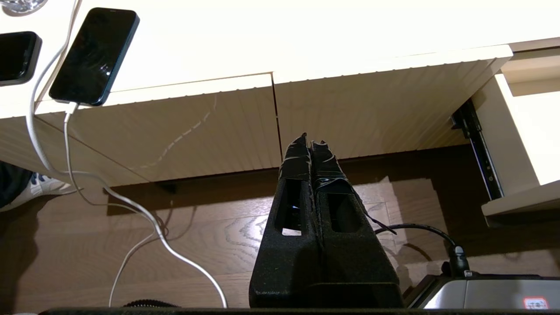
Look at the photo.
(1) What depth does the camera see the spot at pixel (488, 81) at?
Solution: 42.9cm
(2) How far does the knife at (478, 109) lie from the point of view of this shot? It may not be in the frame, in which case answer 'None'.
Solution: None
